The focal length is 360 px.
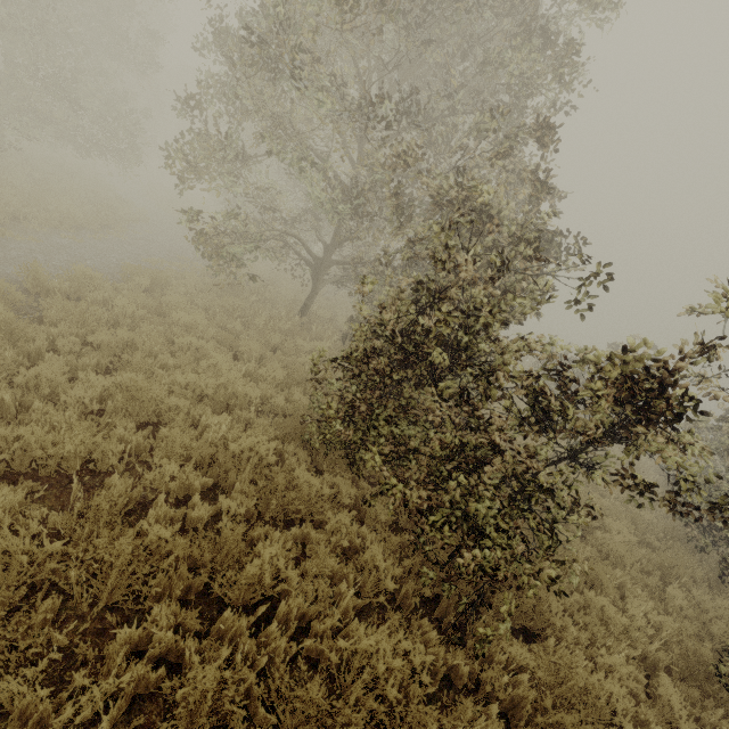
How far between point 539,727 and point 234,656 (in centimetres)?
296

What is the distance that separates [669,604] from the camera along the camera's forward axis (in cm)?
636

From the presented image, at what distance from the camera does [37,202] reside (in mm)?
11977

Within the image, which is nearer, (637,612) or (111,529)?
(111,529)

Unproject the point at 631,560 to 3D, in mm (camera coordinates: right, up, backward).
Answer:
(4821, -3546, -6578)

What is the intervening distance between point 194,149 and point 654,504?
52.4 feet

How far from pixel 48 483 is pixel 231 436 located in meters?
2.13

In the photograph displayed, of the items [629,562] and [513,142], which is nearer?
[513,142]

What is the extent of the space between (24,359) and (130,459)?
7.75 ft

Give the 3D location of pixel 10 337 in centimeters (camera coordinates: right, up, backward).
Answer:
(-547, 41, -563)

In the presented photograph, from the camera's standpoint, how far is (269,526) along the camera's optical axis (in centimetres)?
473

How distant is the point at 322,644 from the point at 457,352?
3.17 meters

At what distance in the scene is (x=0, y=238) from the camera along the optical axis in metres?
9.30

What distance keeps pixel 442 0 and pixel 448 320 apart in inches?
287

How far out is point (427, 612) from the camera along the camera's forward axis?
179 inches

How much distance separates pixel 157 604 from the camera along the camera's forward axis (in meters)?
3.10

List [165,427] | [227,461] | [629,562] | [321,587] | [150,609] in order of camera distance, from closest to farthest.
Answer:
[150,609], [321,587], [227,461], [165,427], [629,562]

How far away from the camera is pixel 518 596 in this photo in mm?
5152

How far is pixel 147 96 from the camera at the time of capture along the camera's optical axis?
3141 centimetres

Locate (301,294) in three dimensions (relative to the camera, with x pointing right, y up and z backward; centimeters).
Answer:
(-268, 297, -1545)

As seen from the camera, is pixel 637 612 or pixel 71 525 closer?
pixel 71 525

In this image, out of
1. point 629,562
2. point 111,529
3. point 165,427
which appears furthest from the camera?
point 629,562
